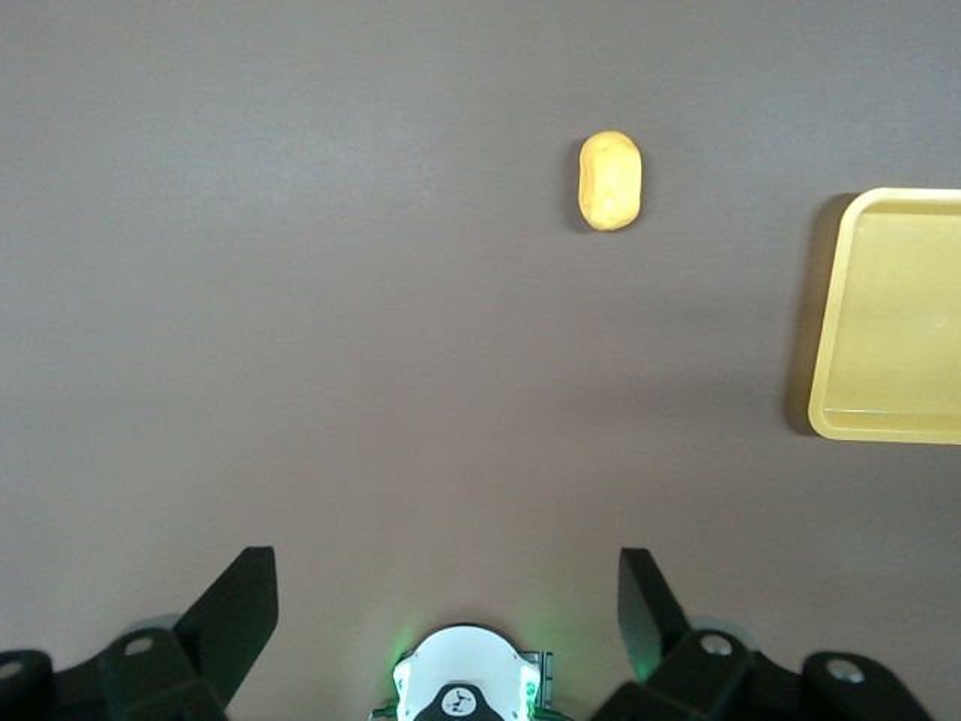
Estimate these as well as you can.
Getting the tray at (886, 383) to the potato means moving it which way on screen, right or left?
1) right
2) left
Answer: 2
width of the potato more than 38 mm?
1) No
2) Yes
Answer: 2
Image-space vertical direction of the tray at (886, 383) relative to the potato: up or down?
1) up
2) down
Answer: 2
